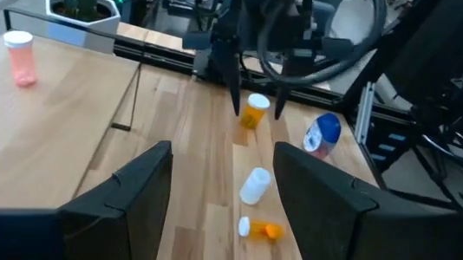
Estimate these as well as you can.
- the pink bottle near <19, 39> L/R of the gripper: left
- approach-axis distance from the fingertips to the pink bottle near <19, 39>: 22 centimeters
- up-down alignment to the pink bottle near <19, 39>, tool frame: up by 2 centimeters
